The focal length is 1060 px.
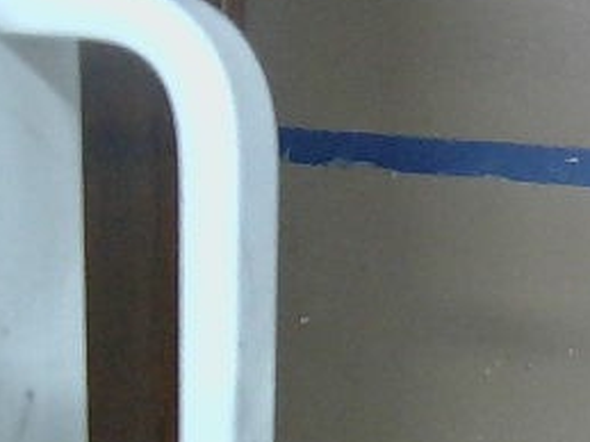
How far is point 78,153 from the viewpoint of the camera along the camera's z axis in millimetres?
171

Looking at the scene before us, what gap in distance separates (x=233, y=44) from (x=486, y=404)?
0.169m

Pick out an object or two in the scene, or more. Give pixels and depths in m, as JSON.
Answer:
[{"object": "white bar handle", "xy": [228, 386], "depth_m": 0.132}]

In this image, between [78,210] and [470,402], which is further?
[470,402]

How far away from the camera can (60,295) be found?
168 millimetres

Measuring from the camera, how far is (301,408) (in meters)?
0.298

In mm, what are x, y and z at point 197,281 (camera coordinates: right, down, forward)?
(-12, 8, 133)

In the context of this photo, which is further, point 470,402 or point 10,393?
point 470,402

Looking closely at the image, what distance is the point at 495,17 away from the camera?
26.8 centimetres

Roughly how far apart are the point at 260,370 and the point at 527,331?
15.2 cm

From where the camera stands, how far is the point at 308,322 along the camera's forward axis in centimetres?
29.5

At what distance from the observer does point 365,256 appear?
11.29 inches

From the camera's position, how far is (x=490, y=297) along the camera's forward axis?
27.5 cm

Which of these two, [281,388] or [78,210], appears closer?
[78,210]

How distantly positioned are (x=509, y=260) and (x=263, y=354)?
0.149m

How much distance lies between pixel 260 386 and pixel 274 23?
0.171 meters

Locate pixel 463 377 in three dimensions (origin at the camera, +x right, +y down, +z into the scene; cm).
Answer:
(4.5, 4.2, 28.0)

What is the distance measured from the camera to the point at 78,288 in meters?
0.172
